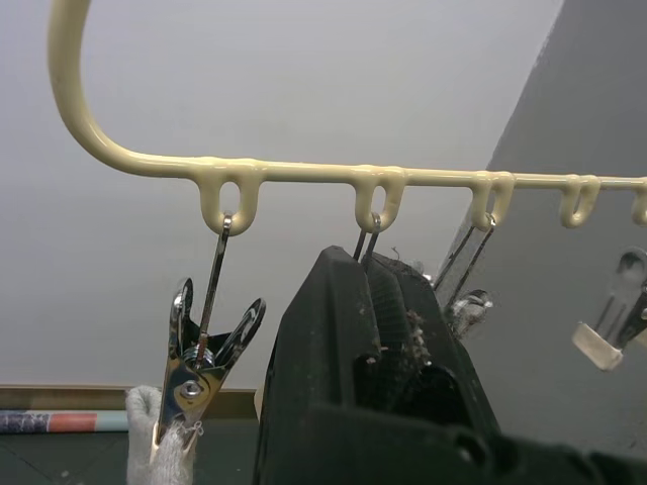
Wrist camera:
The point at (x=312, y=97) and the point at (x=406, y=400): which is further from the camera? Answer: The point at (x=312, y=97).
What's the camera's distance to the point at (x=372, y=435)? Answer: Roughly 50 mm.
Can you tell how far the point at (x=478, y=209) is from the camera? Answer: Roughly 138 mm.
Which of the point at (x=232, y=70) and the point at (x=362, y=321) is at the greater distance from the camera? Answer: The point at (x=232, y=70).
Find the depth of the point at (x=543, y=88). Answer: Roughly 756 mm.
